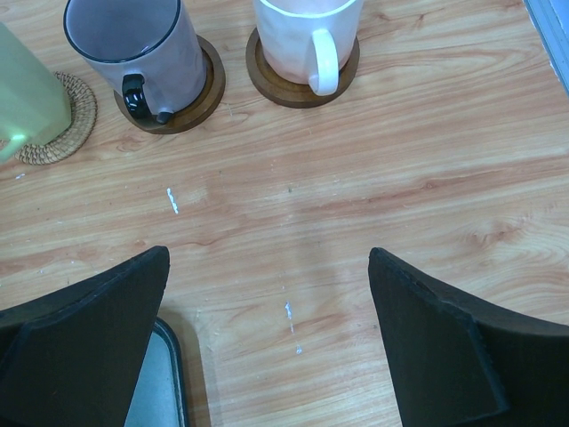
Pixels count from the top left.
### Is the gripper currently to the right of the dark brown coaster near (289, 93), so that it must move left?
nope

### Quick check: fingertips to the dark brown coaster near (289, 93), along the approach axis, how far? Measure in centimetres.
Roughly 21.0 cm.

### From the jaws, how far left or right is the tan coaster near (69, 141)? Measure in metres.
About 0.198 m to the left.

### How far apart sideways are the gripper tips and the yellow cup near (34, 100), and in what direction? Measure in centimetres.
About 19.3 cm to the left, I think.

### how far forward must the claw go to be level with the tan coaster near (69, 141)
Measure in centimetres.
About 18.3 cm along the axis.

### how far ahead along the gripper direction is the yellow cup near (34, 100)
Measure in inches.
About 6.5 in, forward only.

